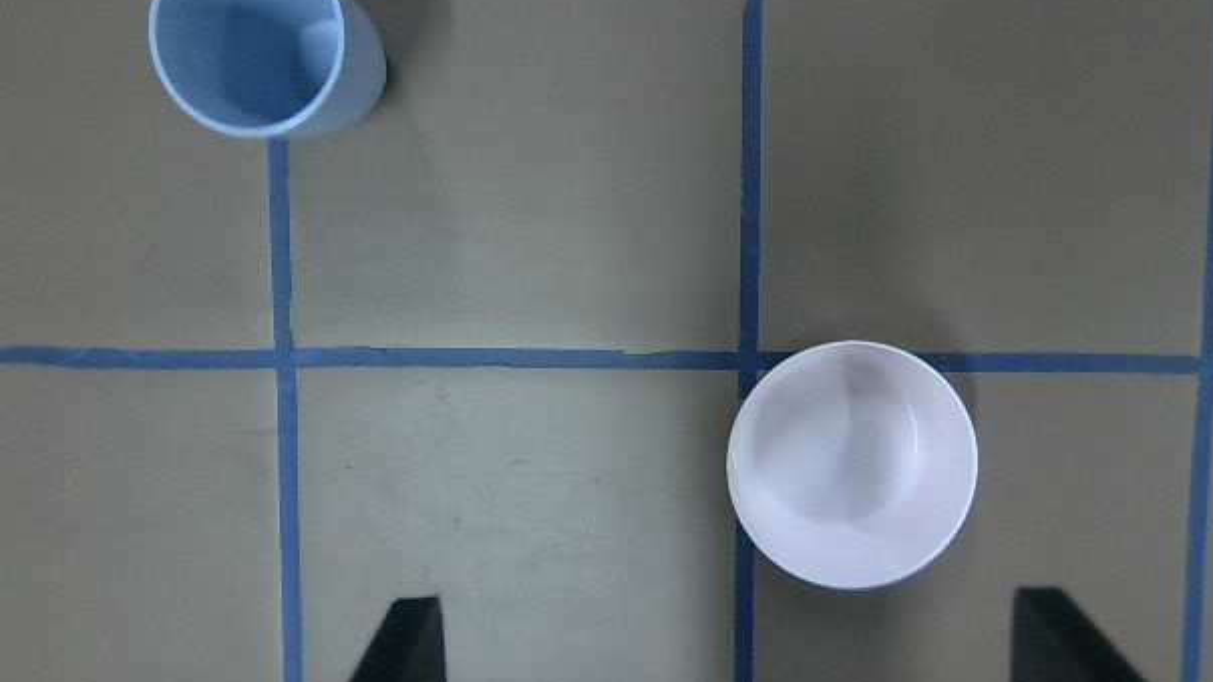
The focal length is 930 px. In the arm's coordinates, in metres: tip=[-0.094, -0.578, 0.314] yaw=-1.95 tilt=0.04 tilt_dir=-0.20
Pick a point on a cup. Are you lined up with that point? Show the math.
Cup: pixel (266, 53)
Spot straight below the gripper: (677, 344)
Offset right in the picture ≈ -0.204 m
Offset up in the picture ≈ 0.150 m
Picture right, in the arm's axes = (cos(yaw), sin(yaw)) = (cos(-1.95), sin(-1.95)) = (-0.370, -0.929)
Picture up, in the arm's axes = (-sin(yaw), cos(yaw)) = (0.929, -0.370)
Move = offset right * picture right + offset up * picture up = -0.204 * (-0.370, -0.929) + 0.150 * (0.929, -0.370) = (0.215, 0.134) m
Target = tip + move = (-0.094, -0.578) + (0.215, 0.134) = (0.121, -0.444) m
Length of the move = sqrt(0.215^2 + 0.134^2) = 0.253 m
Lined up (within 0.02 m)? 0.253 >= 0.02, so no
